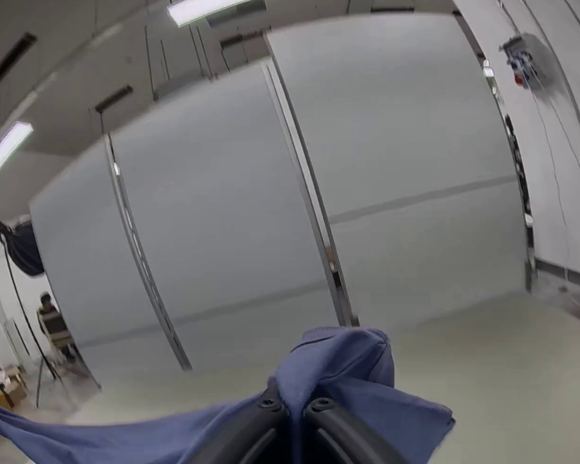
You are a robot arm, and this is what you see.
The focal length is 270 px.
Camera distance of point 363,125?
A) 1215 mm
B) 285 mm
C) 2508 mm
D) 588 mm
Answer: A) 1215 mm
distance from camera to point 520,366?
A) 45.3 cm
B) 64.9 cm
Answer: A) 45.3 cm
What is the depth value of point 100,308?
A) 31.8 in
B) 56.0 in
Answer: B) 56.0 in
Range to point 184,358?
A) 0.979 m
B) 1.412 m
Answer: B) 1.412 m
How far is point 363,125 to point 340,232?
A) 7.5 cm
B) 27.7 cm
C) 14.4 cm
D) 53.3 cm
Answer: D) 53.3 cm
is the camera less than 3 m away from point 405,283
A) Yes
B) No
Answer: A) Yes
